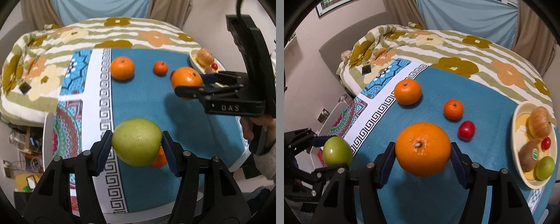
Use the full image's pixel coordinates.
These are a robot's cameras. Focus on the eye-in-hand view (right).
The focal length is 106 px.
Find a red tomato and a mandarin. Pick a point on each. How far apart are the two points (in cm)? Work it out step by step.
Red tomato: pixel (466, 129), depth ≈ 16.0 cm
Mandarin: pixel (453, 109), depth ≈ 17.8 cm
Offset across the image ≈ 3.9 cm
Depth offset = 17.8 − 16.0 = 1.8 cm
Total distance = √(offset across the image² + depth offset²) = √(3.9² + 1.8²) = 4.3 cm
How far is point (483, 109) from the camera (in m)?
0.199
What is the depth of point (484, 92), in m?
0.222
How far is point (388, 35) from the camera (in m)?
0.840
